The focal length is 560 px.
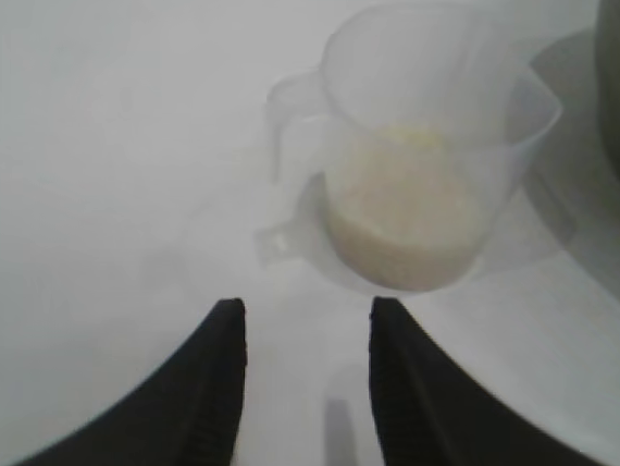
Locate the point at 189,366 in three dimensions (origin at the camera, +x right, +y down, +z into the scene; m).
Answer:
(-0.019, 0.021, 0.091)

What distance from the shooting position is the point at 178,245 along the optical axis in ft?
0.719

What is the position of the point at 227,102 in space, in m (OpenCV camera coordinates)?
(-0.040, -0.064, 0.273)

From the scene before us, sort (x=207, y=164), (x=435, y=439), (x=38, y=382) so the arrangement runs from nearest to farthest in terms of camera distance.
(x=435, y=439)
(x=38, y=382)
(x=207, y=164)

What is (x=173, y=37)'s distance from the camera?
307 millimetres

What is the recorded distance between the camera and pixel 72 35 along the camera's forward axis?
1.005 feet

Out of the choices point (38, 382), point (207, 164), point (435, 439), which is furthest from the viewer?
point (207, 164)

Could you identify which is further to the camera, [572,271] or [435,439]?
[572,271]

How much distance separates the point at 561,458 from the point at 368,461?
11.2 centimetres

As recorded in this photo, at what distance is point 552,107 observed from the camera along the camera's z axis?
27.0 centimetres

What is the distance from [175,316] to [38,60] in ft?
0.582

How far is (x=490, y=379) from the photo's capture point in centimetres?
18.8

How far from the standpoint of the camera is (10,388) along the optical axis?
18.4 cm

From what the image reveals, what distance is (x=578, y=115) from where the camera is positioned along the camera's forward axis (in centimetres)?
26.9

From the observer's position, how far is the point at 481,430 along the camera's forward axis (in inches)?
2.95

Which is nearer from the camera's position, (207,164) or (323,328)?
(323,328)

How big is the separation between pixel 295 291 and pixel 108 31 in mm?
200

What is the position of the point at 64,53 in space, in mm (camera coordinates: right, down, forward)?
(-130, -95, 296)

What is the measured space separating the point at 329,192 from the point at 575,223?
100 mm

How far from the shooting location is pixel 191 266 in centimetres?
21.3

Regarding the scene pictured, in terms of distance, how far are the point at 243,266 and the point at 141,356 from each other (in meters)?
0.048

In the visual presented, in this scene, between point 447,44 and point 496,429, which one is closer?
point 496,429

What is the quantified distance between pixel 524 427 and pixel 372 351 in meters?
0.044
